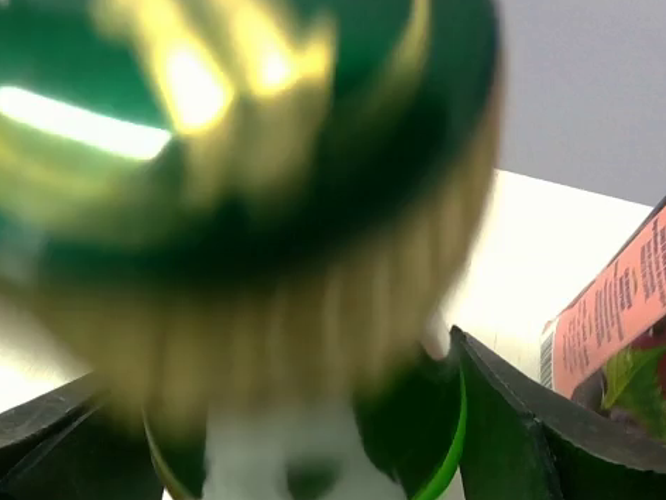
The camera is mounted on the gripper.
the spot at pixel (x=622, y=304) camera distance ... 158 millimetres
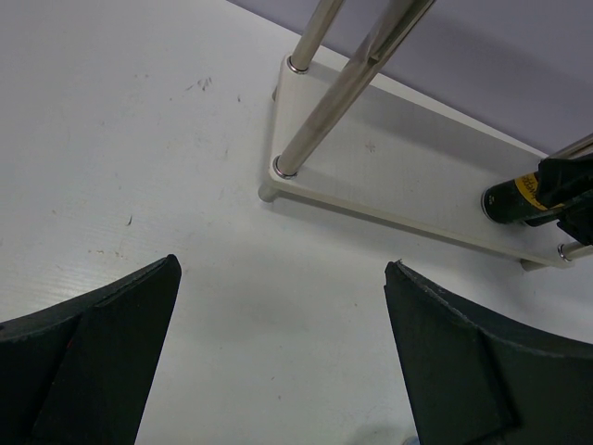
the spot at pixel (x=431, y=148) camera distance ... 512 millimetres
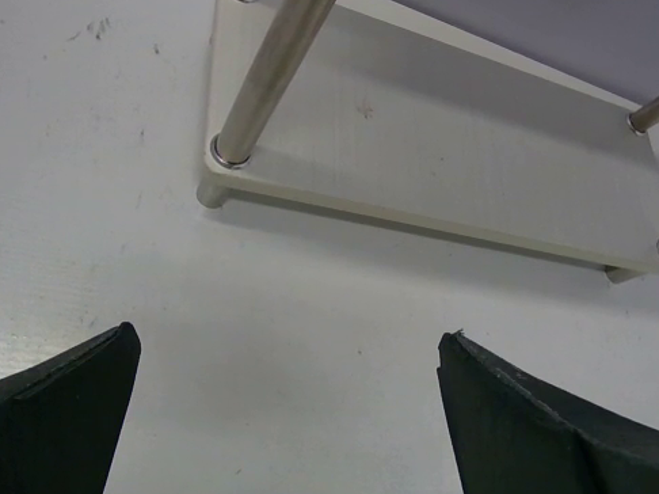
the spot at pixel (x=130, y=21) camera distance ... 462 millimetres
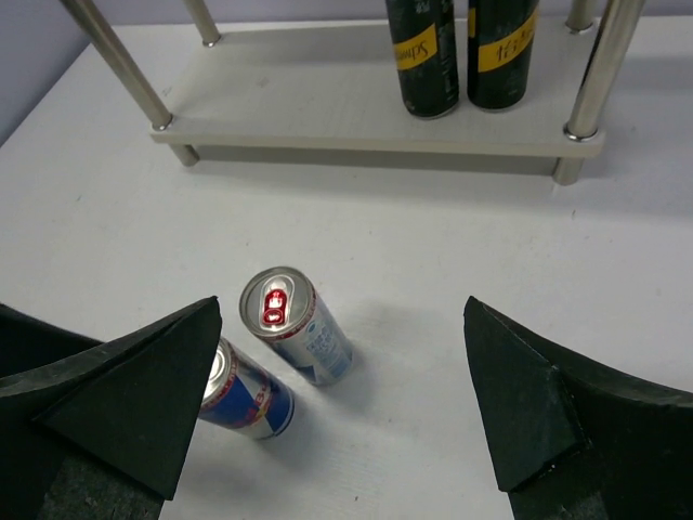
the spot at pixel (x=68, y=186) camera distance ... 590 millimetres
